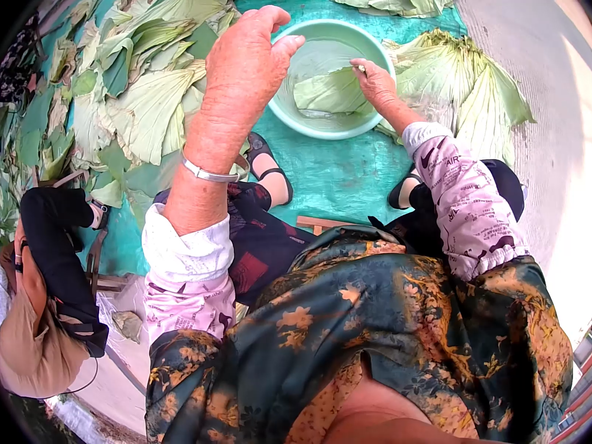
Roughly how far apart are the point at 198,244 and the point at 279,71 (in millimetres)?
162

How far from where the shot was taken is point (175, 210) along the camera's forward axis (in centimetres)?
18.1

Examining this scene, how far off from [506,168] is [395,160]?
0.427m

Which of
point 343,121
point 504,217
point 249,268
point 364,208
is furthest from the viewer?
point 364,208

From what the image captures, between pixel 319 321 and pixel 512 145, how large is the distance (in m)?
1.067

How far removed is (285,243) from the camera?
0.379 m

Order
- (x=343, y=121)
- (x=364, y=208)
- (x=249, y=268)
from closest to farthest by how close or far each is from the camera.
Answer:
(x=249, y=268)
(x=343, y=121)
(x=364, y=208)

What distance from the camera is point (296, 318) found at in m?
0.221

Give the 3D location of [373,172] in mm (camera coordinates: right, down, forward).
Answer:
(234, -149, 649)

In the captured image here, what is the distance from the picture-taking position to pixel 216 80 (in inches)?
5.52

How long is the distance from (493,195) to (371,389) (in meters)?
0.241

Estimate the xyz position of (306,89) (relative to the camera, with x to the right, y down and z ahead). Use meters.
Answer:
(0.025, -0.353, 0.533)

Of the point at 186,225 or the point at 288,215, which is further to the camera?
the point at 288,215

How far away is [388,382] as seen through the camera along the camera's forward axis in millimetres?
134

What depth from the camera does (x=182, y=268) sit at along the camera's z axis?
188 millimetres

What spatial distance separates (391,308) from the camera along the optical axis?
0.207 meters

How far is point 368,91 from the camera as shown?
0.363m

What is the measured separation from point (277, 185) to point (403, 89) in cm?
44.5

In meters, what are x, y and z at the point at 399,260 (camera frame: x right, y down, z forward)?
(0.116, 0.044, 0.236)

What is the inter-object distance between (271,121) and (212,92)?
498 mm

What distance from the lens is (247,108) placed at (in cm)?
14.8

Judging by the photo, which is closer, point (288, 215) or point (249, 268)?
point (249, 268)

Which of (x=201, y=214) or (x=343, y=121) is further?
(x=343, y=121)
